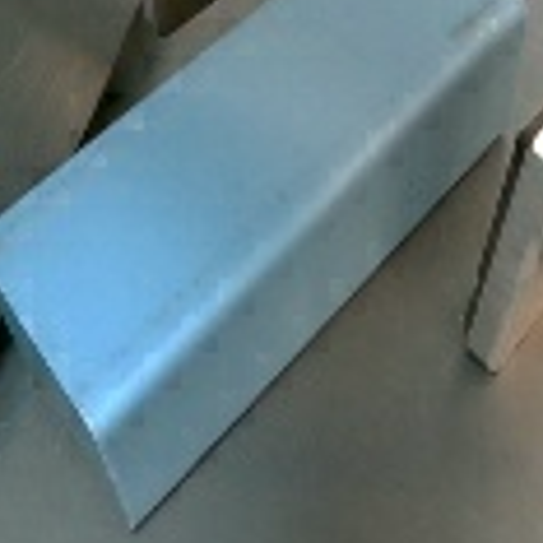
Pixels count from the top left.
[request] What's the distance to the spot at pixel (11,44) from the camera position?
Options: 10 cm | 15 cm
[reply] 15 cm
[request] Could you tell me how far apart the spot at pixel (25,498) and the spot at pixel (99,364) really are? No need to be exact.
[reply] 3 cm
[request] Need the farther of the spot at pixel (150,345) and the spot at pixel (118,71) from the camera.
Options: the spot at pixel (118,71) | the spot at pixel (150,345)
[reply] the spot at pixel (118,71)
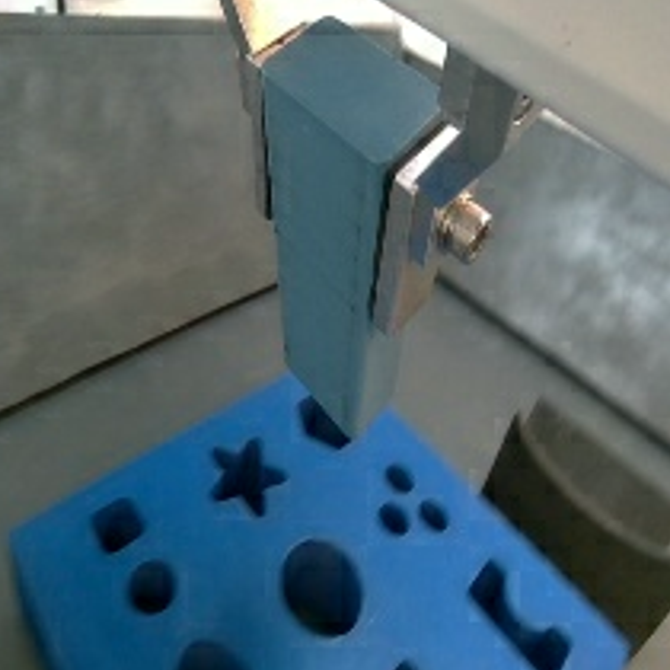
[request] What's the distance to the spot at pixel (141,59) from the camera position?
Options: 43 cm | 22 cm | 11 cm | 83 cm
[reply] 43 cm
[request] Could you tell me how far apart the spot at pixel (569,438) and the spot at pixel (403,470) really are?
Options: 18 cm | 74 cm | 148 cm | 37 cm
[reply] 18 cm
[request] Need the farther of the spot at pixel (486,572) and the spot at pixel (579,585) from the camera.
Options: the spot at pixel (486,572) | the spot at pixel (579,585)
[reply] the spot at pixel (579,585)
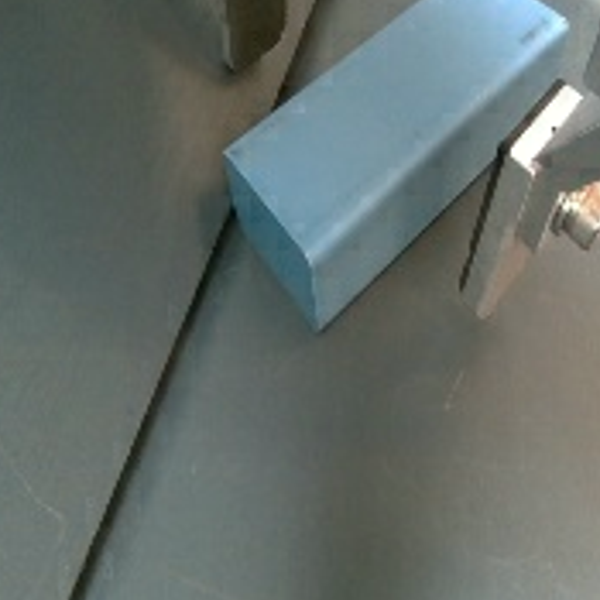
[request] What's the distance to the spot at pixel (214,84) from the camera position?
Options: 16 cm | 33 cm
[reply] 16 cm
[request] Could you tell me how far apart the spot at pixel (279,423) and the spot at pixel (32,90) really are?
Options: 2 cm | 5 cm | 8 cm | 3 cm
[reply] 8 cm
